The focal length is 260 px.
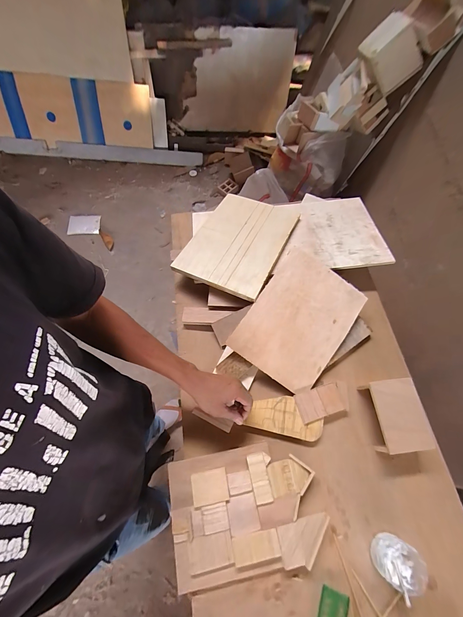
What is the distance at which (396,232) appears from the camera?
0.896 meters

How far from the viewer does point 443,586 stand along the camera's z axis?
44.8cm

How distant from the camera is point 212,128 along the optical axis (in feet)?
6.593

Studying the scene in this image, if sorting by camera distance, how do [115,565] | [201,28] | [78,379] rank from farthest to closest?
[201,28]
[115,565]
[78,379]

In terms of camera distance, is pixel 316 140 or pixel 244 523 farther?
pixel 316 140

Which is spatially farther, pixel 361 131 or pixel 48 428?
pixel 361 131

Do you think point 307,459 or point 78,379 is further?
point 307,459

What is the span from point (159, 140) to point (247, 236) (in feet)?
5.064

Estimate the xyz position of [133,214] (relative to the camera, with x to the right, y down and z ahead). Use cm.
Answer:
(-65.0, -62.2, 170.7)

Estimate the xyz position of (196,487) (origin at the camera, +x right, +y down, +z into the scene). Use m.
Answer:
(-0.066, 0.332, 0.480)

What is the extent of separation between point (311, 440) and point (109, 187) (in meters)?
1.939

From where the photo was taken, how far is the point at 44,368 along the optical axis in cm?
21.7

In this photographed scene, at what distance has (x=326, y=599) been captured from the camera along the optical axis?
43.7 centimetres

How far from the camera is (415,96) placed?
92.3 centimetres

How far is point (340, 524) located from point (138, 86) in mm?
2234

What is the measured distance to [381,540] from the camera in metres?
0.463

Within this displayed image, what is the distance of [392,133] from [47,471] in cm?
141.3

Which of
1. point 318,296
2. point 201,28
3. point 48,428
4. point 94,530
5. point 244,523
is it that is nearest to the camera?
point 48,428

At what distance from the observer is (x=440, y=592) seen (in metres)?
0.445

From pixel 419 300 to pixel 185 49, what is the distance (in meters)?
1.849

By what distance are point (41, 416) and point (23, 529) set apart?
0.096m

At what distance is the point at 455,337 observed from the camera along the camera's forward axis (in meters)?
0.699

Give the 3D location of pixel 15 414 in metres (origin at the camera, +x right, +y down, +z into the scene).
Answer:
(-0.158, 0.077, 0.188)
